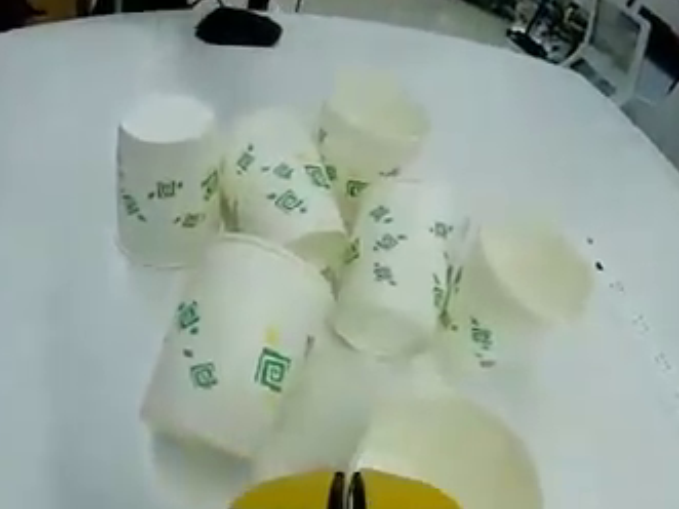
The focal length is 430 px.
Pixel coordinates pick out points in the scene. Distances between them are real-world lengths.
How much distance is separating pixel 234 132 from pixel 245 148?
0.046ft

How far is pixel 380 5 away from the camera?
3.26m

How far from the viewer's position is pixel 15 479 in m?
0.14

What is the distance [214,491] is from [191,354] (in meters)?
0.07

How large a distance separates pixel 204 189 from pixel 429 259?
126mm

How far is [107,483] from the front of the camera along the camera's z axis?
0.16 meters

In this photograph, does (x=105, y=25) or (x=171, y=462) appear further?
(x=105, y=25)

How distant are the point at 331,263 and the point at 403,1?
13.680 ft

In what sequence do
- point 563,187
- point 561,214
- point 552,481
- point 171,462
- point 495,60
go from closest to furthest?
point 171,462 → point 552,481 → point 561,214 → point 563,187 → point 495,60

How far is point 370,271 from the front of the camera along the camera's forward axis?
221mm

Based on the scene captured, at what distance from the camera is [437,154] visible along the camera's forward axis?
0.41 m

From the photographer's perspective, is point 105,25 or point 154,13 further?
point 154,13

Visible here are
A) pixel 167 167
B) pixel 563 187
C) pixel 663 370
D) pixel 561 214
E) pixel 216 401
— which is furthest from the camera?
pixel 563 187

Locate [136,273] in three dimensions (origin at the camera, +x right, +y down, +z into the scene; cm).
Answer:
(-12.1, 1.1, 23.8)

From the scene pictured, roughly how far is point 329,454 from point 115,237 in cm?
18.4

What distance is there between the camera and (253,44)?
0.46 metres

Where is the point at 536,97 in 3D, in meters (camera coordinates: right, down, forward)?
(0.338, -0.271, 0.654)

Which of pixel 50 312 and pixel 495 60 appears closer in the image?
pixel 50 312

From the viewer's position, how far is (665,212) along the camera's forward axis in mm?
553

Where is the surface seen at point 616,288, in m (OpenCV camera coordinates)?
(0.278, 0.033, 0.370)

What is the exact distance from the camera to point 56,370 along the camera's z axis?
18.6cm

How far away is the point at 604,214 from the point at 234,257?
466 millimetres

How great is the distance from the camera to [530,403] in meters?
0.26
